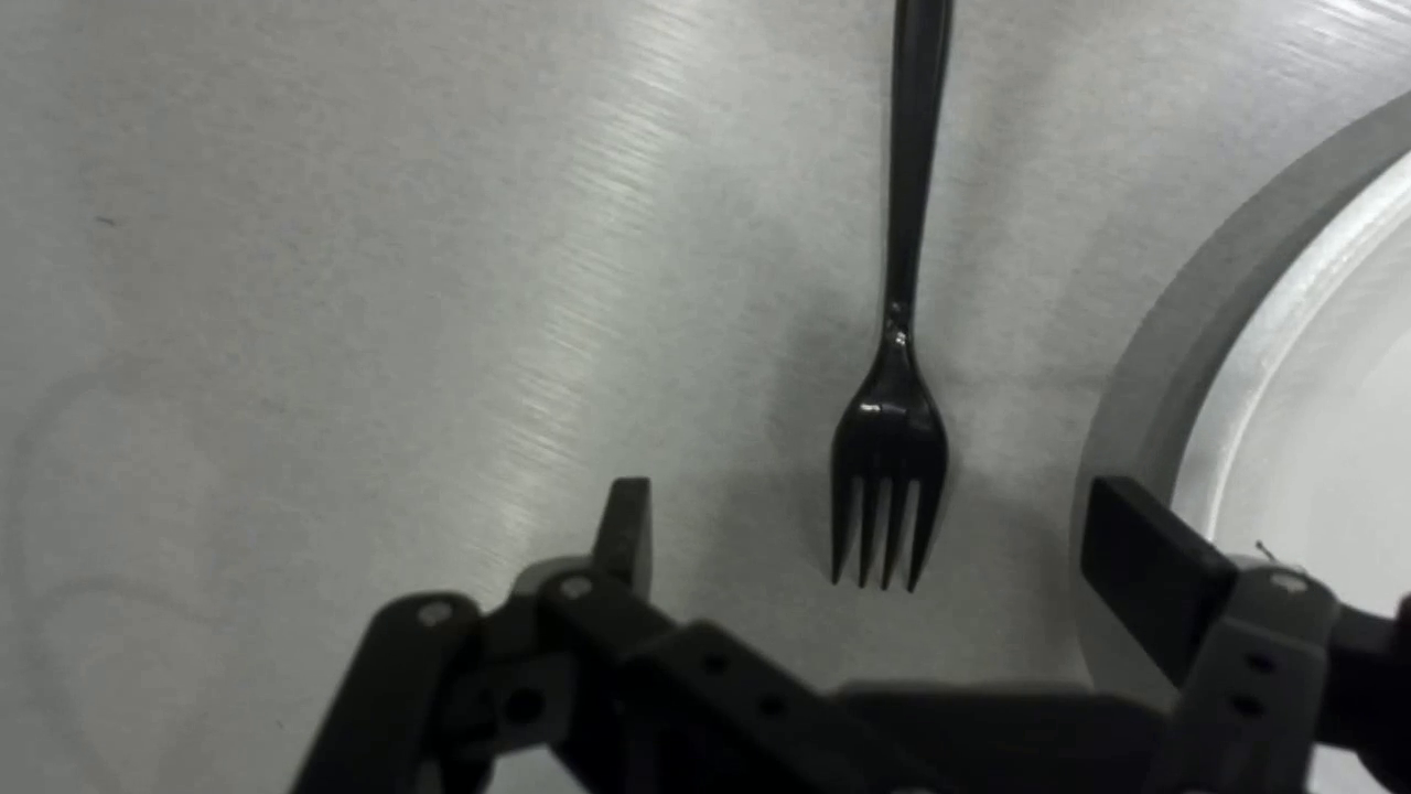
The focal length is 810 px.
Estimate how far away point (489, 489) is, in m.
0.233
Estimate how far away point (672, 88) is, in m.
0.195
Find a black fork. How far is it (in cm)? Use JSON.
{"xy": [892, 426], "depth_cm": 19.9}
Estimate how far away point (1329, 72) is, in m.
0.171
